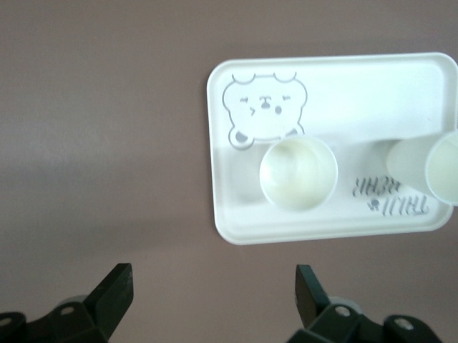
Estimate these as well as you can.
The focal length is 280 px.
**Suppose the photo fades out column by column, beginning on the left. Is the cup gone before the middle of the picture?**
no

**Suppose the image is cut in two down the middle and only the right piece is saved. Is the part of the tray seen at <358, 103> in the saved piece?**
yes

